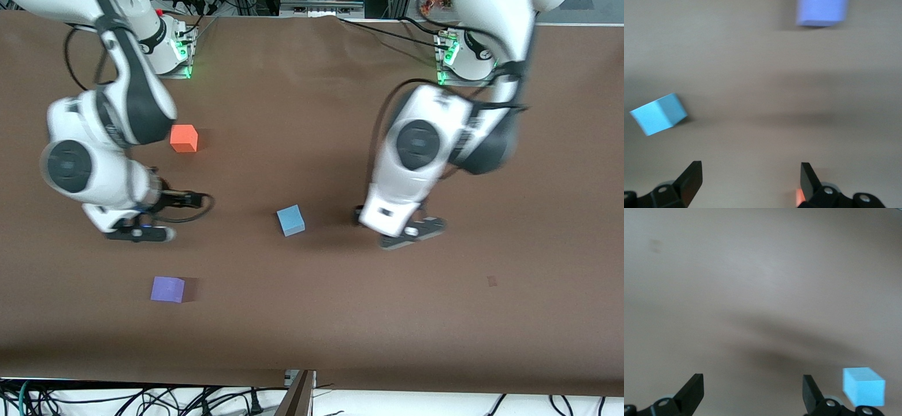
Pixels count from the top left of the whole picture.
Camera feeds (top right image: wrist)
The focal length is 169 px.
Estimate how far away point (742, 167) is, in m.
0.43
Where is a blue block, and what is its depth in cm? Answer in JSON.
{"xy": [658, 114], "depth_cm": 32.8}
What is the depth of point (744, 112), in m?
0.38
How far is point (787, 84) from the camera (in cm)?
35.7
